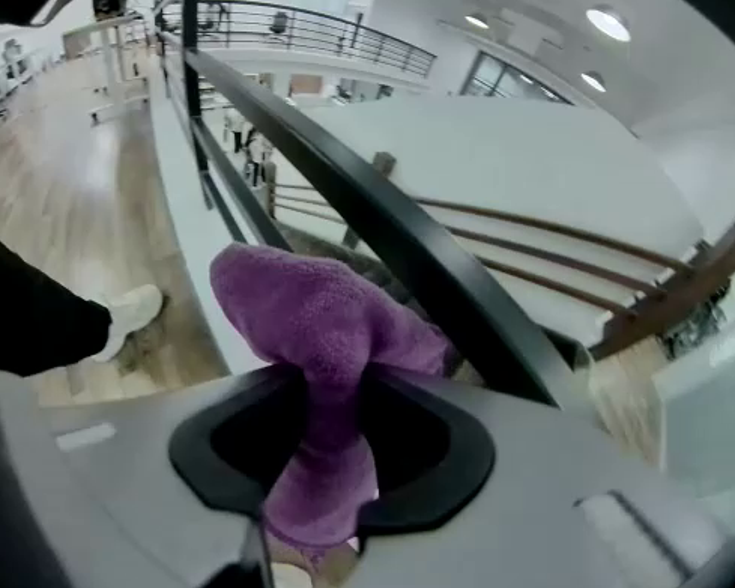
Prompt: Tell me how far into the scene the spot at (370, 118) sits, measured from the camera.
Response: Looks like 1579 mm.

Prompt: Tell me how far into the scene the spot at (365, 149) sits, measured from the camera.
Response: Looks like 1783 mm.

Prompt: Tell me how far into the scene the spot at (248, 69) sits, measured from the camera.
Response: Looks like 2497 mm.

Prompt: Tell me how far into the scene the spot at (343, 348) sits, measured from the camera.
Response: Looks like 92 mm.

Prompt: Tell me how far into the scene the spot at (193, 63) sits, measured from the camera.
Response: Looks like 211 mm.

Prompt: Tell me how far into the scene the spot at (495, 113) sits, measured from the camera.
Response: Looks like 1019 mm.

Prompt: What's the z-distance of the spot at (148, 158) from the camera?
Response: Maybe 720 mm.

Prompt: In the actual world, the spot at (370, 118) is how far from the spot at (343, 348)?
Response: Roughly 2118 mm in a straight line.

